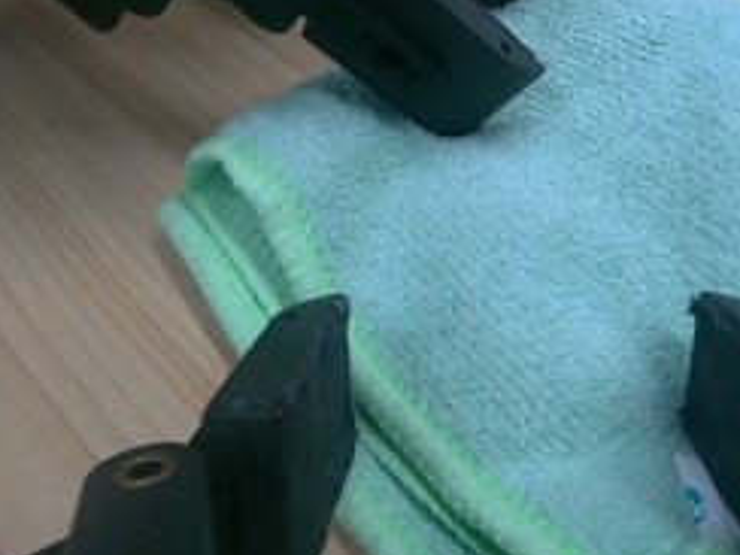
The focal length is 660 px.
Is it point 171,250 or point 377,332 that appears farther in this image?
point 171,250

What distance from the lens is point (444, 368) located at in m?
0.090

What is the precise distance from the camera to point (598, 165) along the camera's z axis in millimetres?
107

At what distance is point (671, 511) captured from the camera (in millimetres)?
75

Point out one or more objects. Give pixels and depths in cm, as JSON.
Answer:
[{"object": "small white label", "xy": [702, 501], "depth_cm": 7.6}, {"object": "cloth", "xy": [641, 228], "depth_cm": 9.7}]

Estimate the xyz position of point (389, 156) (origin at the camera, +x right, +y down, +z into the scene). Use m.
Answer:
(0.004, -0.023, 0.128)

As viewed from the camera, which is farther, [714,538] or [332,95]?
[332,95]

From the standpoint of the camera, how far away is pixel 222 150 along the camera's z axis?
11.7cm

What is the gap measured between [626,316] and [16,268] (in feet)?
0.391

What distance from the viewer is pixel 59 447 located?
120 millimetres

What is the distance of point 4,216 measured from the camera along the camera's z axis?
0.151m

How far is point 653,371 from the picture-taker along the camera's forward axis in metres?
0.086

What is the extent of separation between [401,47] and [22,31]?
119mm

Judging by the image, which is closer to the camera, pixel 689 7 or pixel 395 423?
pixel 395 423

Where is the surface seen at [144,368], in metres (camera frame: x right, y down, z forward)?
(-0.040, 0.017, 0.126)

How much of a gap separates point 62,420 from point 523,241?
0.086 metres

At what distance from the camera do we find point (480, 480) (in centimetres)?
8.1

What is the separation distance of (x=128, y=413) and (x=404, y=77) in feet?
0.255
